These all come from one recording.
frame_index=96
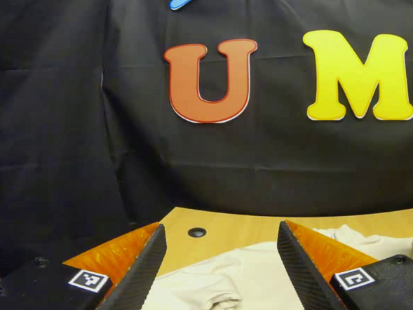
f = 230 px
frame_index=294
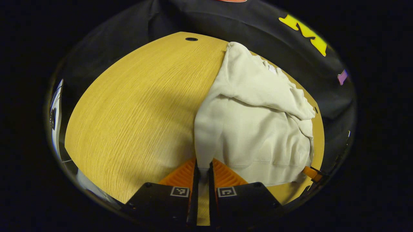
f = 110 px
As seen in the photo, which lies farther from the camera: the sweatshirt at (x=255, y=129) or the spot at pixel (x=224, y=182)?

sweatshirt at (x=255, y=129)

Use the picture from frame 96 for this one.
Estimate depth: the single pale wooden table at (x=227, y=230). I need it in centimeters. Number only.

59.0

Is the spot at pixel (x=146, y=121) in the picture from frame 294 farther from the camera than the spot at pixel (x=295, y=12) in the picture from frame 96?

No

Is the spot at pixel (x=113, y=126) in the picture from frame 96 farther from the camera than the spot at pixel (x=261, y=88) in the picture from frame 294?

Yes

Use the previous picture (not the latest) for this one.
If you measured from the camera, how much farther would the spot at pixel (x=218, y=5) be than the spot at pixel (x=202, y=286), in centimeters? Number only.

24.9

